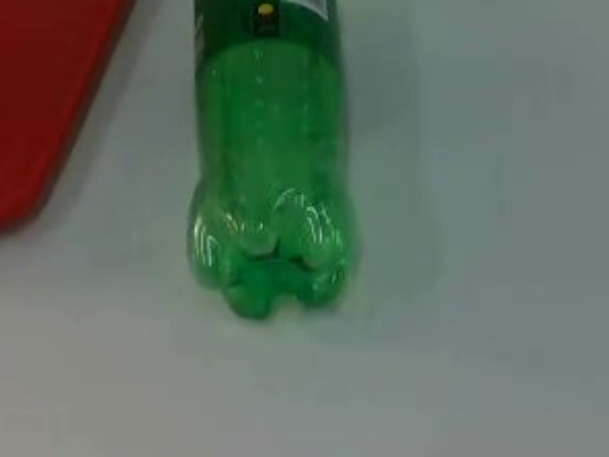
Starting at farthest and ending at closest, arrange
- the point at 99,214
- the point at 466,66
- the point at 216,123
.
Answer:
the point at 466,66 → the point at 99,214 → the point at 216,123

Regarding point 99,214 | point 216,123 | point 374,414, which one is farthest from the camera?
point 99,214

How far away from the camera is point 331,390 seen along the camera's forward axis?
0.455 meters

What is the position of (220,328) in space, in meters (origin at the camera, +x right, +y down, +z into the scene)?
(-0.032, 0.038, 0.479)

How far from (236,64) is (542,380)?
169 millimetres

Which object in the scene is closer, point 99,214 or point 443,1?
point 99,214

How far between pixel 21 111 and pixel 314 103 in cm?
14.9

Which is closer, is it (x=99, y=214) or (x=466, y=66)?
(x=99, y=214)

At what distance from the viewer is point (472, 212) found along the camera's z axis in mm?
501

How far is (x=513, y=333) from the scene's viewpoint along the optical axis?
462 mm

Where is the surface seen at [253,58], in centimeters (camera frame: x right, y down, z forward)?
(-2.0, -6.6, 48.8)

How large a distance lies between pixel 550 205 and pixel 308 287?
0.348 ft

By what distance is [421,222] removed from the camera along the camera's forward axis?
0.501 metres

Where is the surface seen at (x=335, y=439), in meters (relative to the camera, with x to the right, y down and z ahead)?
(0.011, 0.075, 0.442)

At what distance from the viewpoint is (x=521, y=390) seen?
44.5 cm

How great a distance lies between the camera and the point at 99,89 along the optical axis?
0.572m

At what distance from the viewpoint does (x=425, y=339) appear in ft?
1.523

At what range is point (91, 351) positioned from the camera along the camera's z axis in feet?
1.570

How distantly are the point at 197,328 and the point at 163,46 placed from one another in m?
0.164

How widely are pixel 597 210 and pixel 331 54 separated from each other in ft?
0.410

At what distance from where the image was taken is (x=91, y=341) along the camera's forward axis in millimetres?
481

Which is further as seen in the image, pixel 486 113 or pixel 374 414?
pixel 486 113

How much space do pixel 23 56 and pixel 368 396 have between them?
0.809ft
